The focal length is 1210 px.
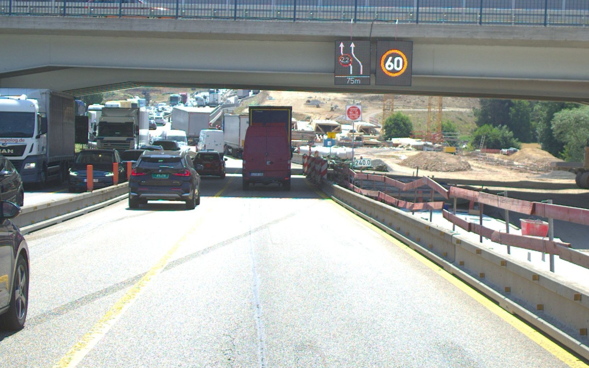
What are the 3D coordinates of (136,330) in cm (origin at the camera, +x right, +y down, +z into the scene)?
(-140, 128, 1069)

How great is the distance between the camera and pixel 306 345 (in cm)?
980

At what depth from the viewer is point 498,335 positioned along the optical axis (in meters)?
10.6

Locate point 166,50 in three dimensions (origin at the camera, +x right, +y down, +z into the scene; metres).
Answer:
(-5.11, -5.32, 48.39)

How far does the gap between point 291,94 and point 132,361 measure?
62636 millimetres

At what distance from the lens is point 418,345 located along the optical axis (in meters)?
9.94

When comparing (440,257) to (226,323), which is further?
(440,257)

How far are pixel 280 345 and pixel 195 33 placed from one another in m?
37.9

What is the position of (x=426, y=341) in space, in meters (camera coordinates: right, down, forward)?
(1.10, 1.31, 10.15)

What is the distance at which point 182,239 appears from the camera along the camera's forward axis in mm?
21914

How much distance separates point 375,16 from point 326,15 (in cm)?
201

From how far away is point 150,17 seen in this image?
51642mm

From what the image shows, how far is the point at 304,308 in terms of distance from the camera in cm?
1215

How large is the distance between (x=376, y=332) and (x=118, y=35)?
39.2 meters

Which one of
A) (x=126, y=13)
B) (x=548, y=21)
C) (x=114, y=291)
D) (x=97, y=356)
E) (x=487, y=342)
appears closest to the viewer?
(x=97, y=356)

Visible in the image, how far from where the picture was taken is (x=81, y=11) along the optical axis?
50714 millimetres

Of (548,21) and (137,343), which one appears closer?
(137,343)

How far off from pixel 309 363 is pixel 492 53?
37920 mm

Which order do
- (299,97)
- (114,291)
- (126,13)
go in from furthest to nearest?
(299,97), (126,13), (114,291)

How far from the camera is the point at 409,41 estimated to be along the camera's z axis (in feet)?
146

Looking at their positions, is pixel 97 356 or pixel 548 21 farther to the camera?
pixel 548 21

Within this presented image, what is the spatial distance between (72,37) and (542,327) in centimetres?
4074

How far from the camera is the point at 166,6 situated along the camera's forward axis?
49527 millimetres
